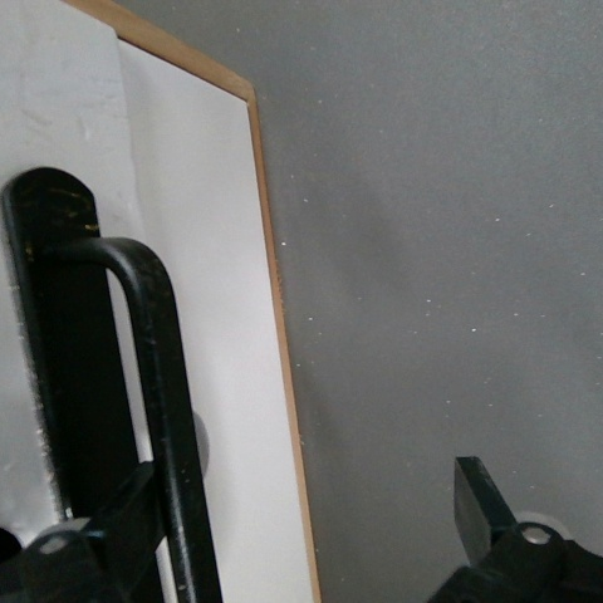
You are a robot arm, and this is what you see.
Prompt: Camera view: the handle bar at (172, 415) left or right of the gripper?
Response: Left for the handle bar at (172, 415).

